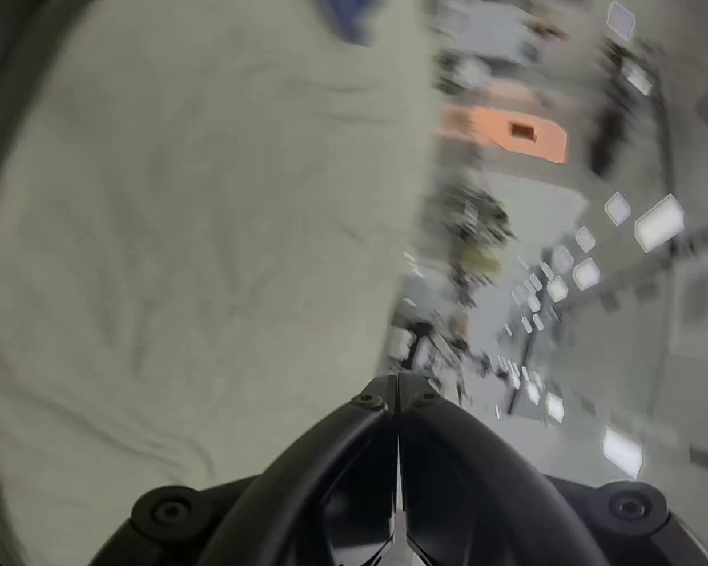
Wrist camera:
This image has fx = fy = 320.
| camera proximity pixel (133, 274) vs pixel (299, 375) | pixel (133, 274) |
| camera depth of pixel (179, 131) (inches) | 9.2 |
| far object pixel (199, 325) vs pixel (282, 284) | pixel (282, 284) |
| Euclidean distance pixel (179, 131) to pixel (272, 387) (inches) | 16.3 |
